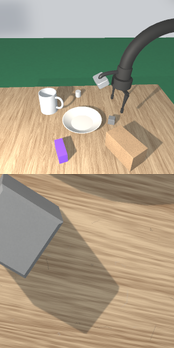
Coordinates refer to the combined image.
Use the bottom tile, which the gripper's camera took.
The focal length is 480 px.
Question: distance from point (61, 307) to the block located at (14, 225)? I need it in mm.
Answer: 59

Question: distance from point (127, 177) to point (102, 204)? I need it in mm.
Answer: 15

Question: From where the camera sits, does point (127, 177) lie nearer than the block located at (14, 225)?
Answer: No

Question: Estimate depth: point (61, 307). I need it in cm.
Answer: 22.5

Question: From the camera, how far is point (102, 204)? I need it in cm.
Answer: 21.0

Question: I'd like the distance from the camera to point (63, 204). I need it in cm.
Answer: 20.8

